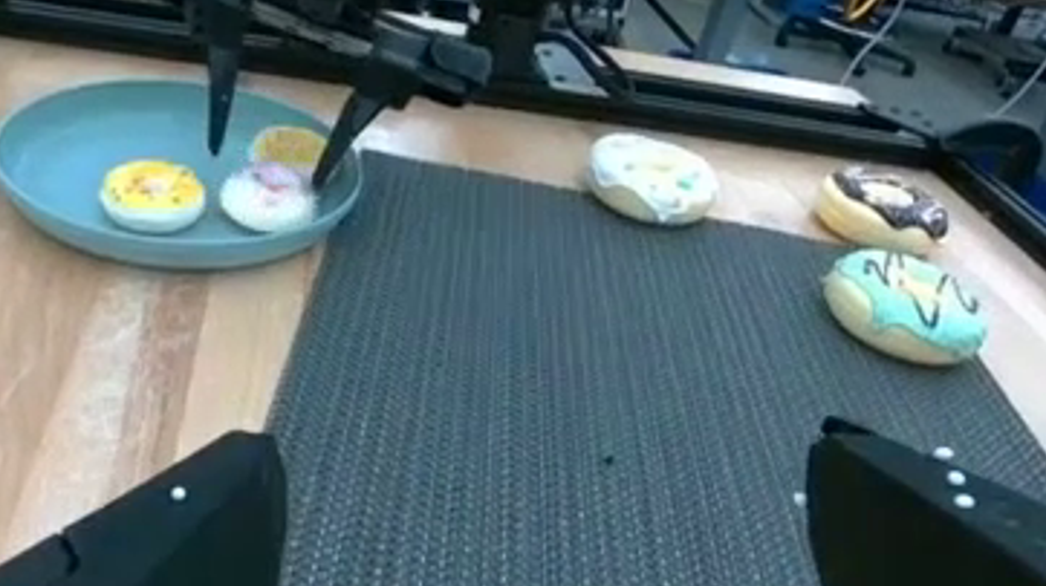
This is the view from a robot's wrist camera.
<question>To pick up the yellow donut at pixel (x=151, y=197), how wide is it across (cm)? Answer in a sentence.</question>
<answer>The real-world width of the yellow donut at pixel (x=151, y=197) is close to 4.7 centimetres.</answer>
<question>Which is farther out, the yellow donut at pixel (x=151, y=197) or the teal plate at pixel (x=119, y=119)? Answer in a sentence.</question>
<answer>Ranking the yellow donut at pixel (x=151, y=197) and the teal plate at pixel (x=119, y=119) by depth, the farther comes out as the teal plate.</answer>
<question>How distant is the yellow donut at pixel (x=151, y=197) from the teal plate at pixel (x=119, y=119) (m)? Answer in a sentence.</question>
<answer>distance from the teal plate at pixel (x=119, y=119) to the yellow donut at pixel (x=151, y=197) is roughly 0.110 metres</answer>
